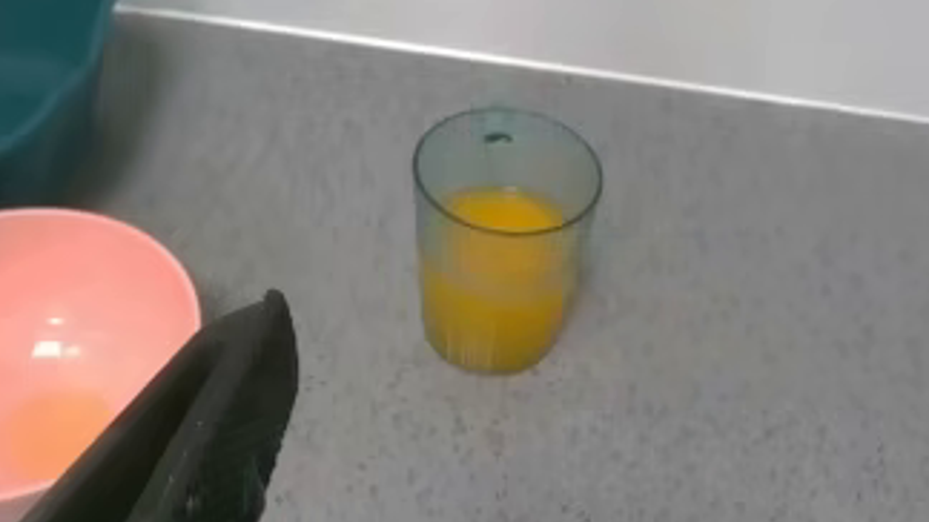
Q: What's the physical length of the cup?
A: 12.5 centimeters.
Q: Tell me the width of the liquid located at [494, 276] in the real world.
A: 7.0 centimeters.
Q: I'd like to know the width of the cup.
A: 7.3 centimeters.
